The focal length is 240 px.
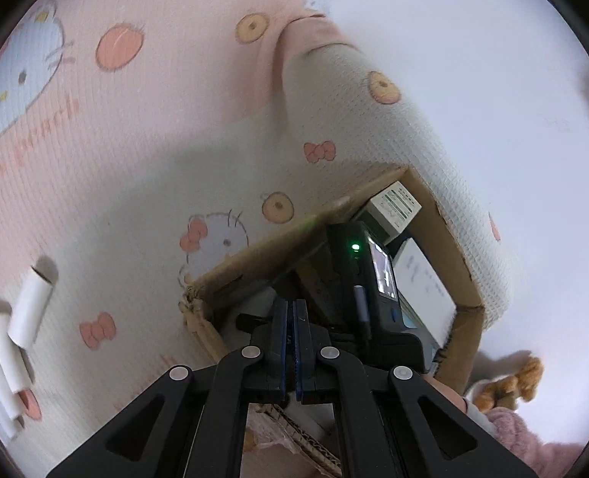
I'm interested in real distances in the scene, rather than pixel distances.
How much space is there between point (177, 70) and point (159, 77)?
0.03m

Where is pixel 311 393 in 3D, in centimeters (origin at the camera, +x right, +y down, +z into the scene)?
(0.5, 4.8, 6.2)

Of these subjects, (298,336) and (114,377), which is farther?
(114,377)

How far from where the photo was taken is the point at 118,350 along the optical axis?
0.569 feet

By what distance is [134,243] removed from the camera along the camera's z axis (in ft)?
0.73

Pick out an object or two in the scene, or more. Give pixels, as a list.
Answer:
- white-and-green carton (394, 212)
- pink fuzzy sleeve (508, 431)
- orange plush toy (508, 385)
- white packet (424, 282)
- cardboard box (443, 237)

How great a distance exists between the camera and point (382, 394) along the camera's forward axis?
0.06 metres

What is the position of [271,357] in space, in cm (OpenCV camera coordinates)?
(-0.8, 4.1, 7.4)

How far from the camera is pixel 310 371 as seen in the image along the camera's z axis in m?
0.07

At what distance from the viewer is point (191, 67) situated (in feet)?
0.76

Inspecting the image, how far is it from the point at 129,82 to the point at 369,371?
0.38m

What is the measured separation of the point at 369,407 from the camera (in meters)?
0.05

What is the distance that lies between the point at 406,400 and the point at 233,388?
0.05 meters

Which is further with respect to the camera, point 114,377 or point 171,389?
point 114,377

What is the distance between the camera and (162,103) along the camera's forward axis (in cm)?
24.6

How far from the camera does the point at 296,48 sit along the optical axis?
260mm

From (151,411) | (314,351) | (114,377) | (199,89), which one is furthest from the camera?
(199,89)

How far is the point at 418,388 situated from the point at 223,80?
364mm
